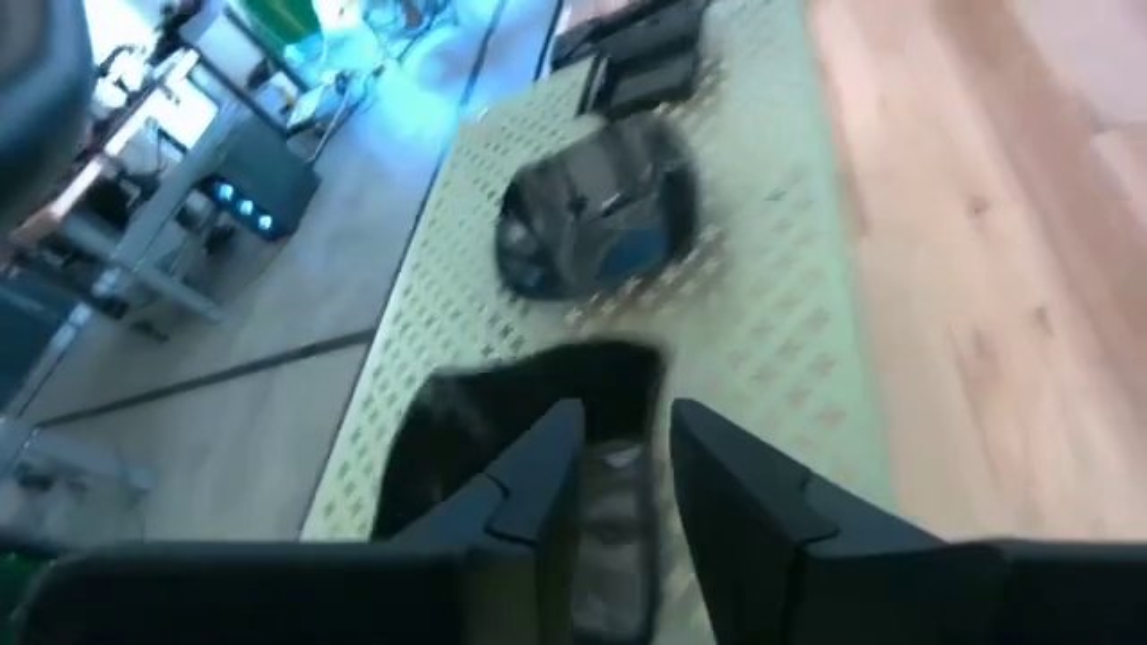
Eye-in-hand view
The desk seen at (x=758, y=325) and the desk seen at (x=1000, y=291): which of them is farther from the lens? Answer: Farther: the desk seen at (x=1000, y=291)
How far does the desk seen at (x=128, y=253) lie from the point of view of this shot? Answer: Estimated at 279.6 centimetres.
